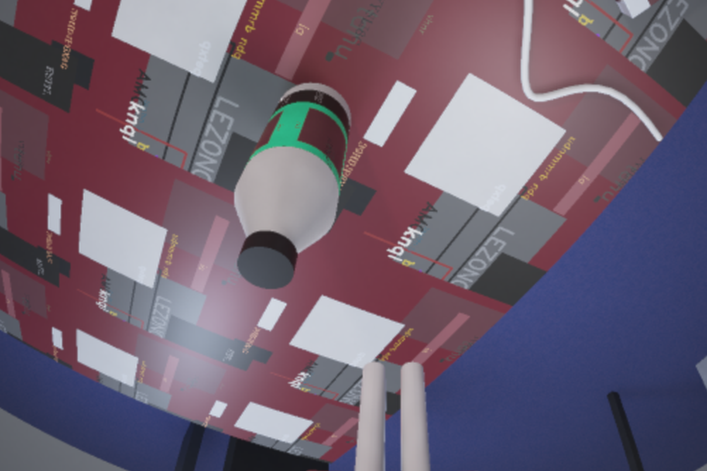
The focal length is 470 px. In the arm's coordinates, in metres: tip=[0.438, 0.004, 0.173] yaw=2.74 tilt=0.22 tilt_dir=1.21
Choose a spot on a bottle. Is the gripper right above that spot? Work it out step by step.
Bottle: at (291, 182)
Going straight down, the gripper lands at: (391, 87)
Error right in the picture ≈ -0.055 m
Error up in the picture ≈ -0.003 m
Picture right, in the arm's axes = (cos(yaw), sin(yaw)) = (cos(2.74), sin(2.74)) = (-0.920, 0.391)
Picture up, in the arm's axes = (-sin(yaw), cos(yaw)) = (-0.391, -0.920)
Move = error right · picture right + error up · picture up = -0.055 · (-0.920, 0.391) + (-0.003) · (-0.391, -0.920) = (0.052, -0.019) m
New position = tip + move = (0.438, 0.004) + (0.052, -0.019) = (0.490, -0.015) m
Distance to move = √(0.052² + (-0.019)²) = 0.055 m
Lined up (within 0.02 m)? 0.055 ≥ 0.02, so no
